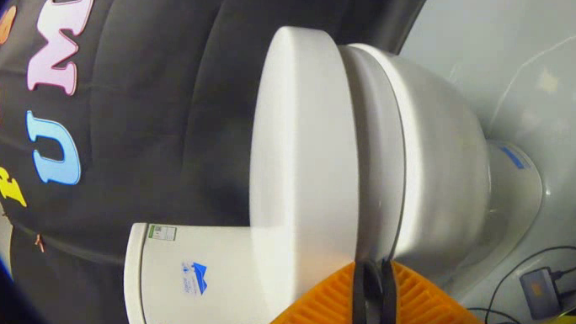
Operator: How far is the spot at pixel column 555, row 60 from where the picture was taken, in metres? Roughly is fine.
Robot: 0.25
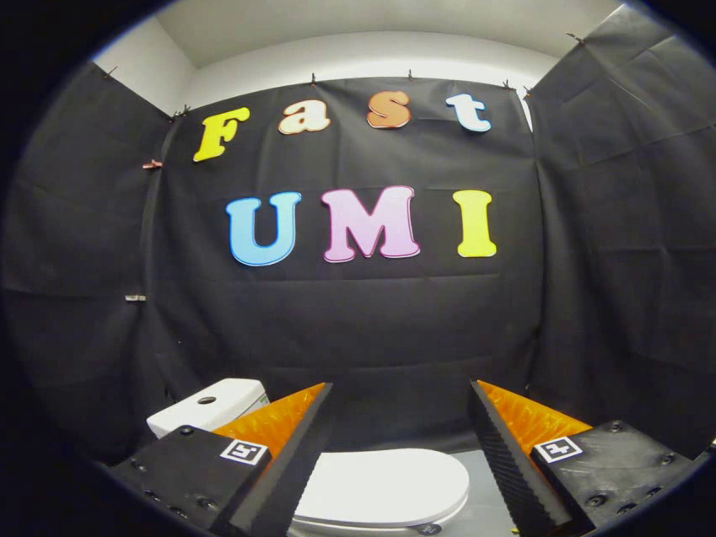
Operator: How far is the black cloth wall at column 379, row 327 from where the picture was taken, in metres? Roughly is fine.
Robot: 0.95
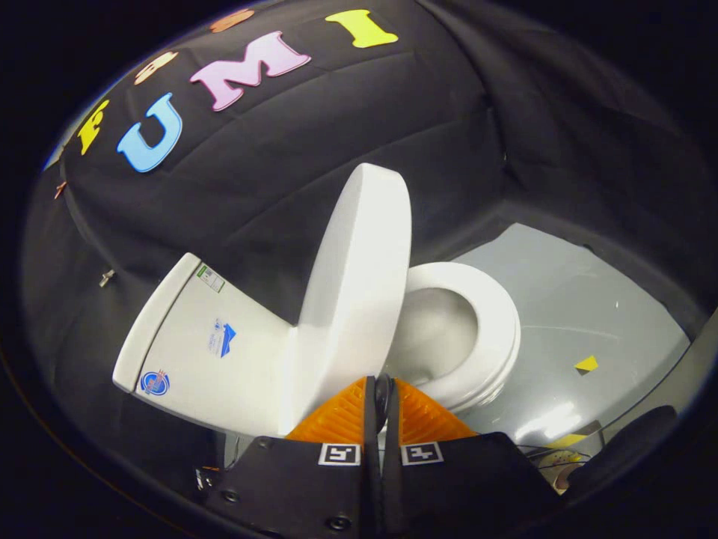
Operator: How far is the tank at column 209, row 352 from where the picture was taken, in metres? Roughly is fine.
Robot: 0.33
